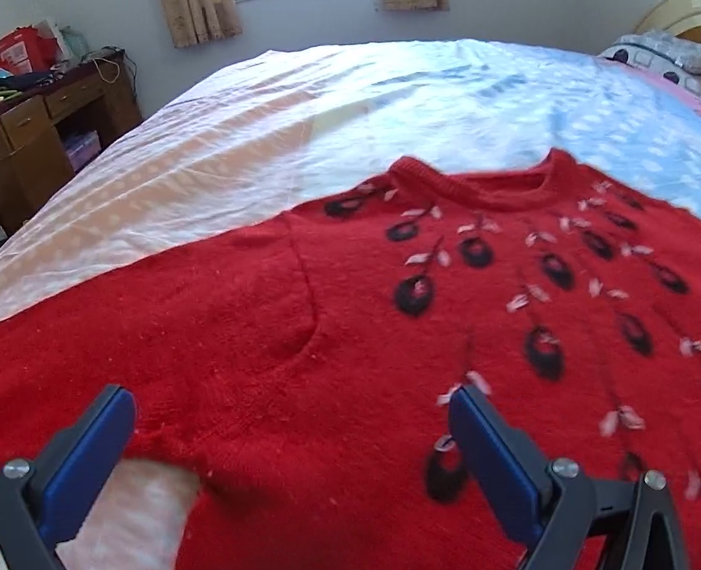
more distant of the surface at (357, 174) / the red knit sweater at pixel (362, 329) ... the surface at (357, 174)
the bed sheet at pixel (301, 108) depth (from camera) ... 47.4cm
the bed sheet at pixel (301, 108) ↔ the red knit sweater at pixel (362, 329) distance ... 40.1cm
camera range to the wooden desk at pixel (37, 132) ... 104.0cm
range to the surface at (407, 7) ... 148.1cm
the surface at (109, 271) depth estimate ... 21.9cm
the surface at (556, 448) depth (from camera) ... 12.2cm
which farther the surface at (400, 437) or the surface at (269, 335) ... the surface at (269, 335)
